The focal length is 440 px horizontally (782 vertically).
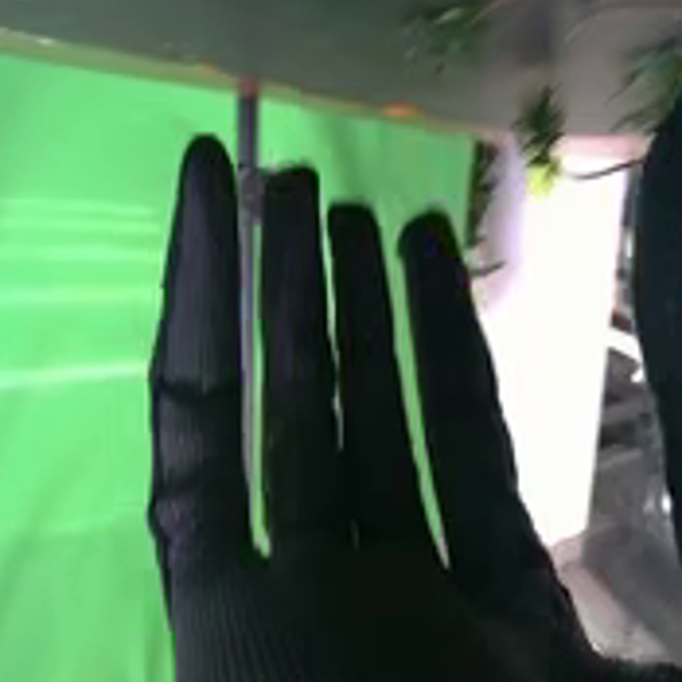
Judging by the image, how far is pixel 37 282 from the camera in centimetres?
97.6

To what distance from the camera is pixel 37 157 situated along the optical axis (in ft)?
3.16

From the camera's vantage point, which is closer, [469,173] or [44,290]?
[44,290]

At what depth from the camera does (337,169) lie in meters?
1.30

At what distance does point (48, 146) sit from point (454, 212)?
1143 millimetres

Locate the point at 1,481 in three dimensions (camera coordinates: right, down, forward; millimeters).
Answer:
(-715, 166, 973)

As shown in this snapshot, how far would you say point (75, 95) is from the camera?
963 mm

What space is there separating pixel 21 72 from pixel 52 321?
0.986ft

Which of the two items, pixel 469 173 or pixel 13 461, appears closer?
pixel 13 461

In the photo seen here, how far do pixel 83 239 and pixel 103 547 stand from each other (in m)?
0.41

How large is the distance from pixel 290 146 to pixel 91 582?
78.2cm

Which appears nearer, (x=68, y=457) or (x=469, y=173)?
(x=68, y=457)

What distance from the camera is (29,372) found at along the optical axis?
3.220ft

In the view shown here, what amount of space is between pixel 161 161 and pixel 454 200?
919 millimetres

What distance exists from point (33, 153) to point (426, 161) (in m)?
1.05

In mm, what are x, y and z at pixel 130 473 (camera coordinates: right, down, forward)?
(-505, 179, 1095)

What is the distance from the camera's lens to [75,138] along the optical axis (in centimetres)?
97.1

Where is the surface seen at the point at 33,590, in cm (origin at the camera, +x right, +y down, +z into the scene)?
(-67.5, 30.8, 101.1)

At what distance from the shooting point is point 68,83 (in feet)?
3.15

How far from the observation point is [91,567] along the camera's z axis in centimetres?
106.8

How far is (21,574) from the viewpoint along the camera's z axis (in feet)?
3.28
